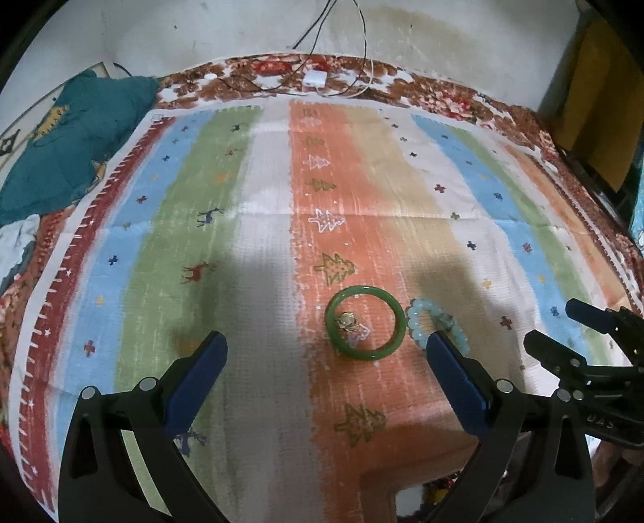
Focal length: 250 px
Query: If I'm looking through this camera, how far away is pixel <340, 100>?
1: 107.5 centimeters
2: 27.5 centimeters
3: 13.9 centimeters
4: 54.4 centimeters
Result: 4
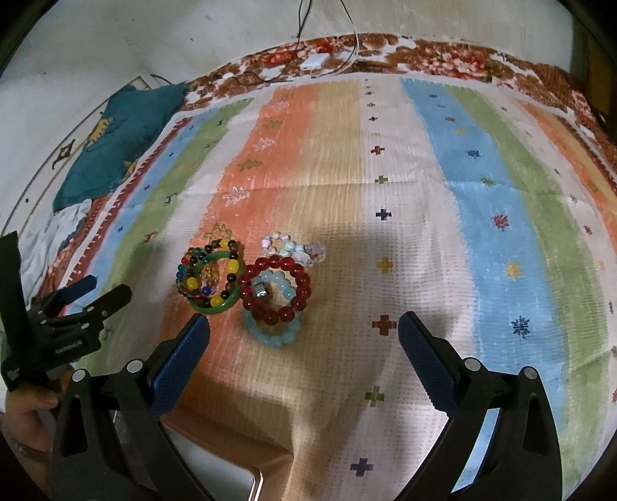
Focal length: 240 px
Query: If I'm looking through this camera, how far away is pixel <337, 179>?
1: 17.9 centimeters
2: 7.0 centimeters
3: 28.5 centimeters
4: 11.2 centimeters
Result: 3
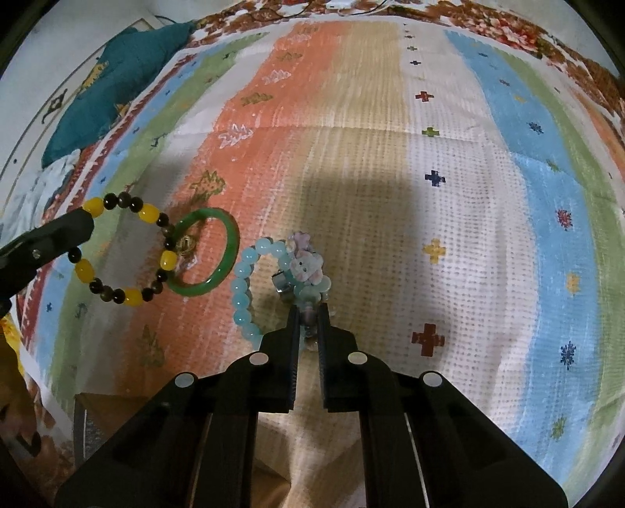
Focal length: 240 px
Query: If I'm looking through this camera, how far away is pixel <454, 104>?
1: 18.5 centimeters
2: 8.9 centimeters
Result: 1
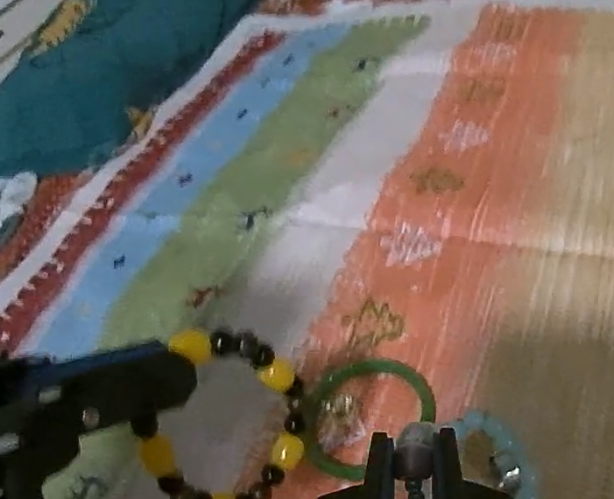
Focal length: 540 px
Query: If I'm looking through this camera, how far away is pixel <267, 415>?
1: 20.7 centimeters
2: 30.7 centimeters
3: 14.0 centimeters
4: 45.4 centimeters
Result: 2
